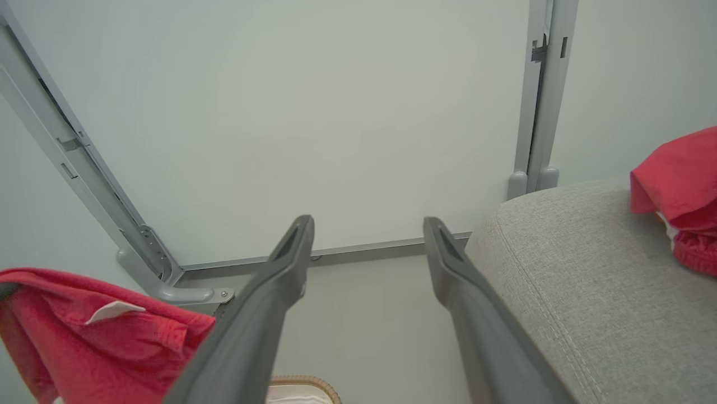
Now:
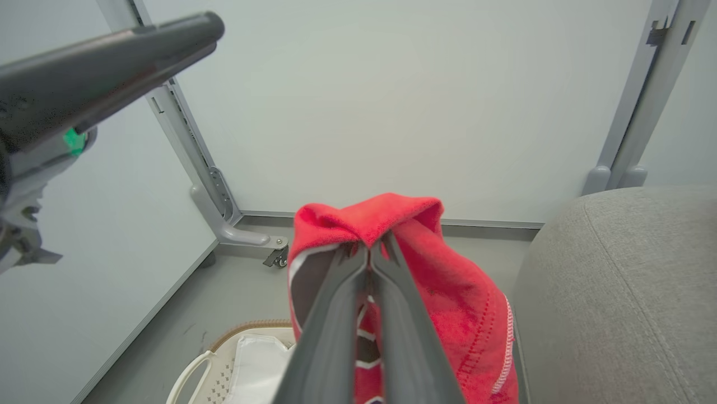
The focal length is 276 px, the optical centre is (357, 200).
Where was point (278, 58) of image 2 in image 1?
[197, 108]
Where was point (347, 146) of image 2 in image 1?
[282, 185]
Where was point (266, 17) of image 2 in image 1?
[178, 70]
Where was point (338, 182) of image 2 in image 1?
[280, 221]
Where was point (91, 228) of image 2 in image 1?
hidden
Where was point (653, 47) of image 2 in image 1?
[538, 63]
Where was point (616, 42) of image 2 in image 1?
[505, 62]
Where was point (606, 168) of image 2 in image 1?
[522, 173]
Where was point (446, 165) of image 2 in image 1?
[381, 190]
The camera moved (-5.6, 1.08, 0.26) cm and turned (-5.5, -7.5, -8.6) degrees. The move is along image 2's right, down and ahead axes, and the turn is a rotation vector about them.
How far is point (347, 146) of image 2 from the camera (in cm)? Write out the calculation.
In image 1: (282, 185)
Lens distortion: small
With the camera's turn undone = (282, 185) rotated by (5.5, 7.5, 8.6) degrees = (324, 151)
Disparity in x = 324 − 347 = -23 px
Pixels from centre = 324 − 357 = -33 px
Depth = (focal length × move right − pixels from centre × move ahead) ÷ disparity = (276 × (-5.6) − (-33) × 0.26) ÷ (-23) = (-1545.6 − (-8.58)) ÷ (-23) = -1537.02 ÷ (-23) = 66.8 cm
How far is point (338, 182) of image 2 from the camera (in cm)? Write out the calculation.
In image 1: (280, 221)
Lens distortion: small
With the camera's turn undone = (280, 221) rotated by (5.5, 7.5, 8.6) degrees = (317, 186)
Disparity in x = 317 − 338 = -21 px
Pixels from centre = 317 − 357 = -40 px
Depth = (focal length × move right − pixels from centre × move ahead) ÷ disparity = (276 × (-5.6) − (-40) × 0.26) ÷ (-21) = (-1545.6 − (-10.4)) ÷ (-21) = -1535.2 ÷ (-21) = 73.1 cm
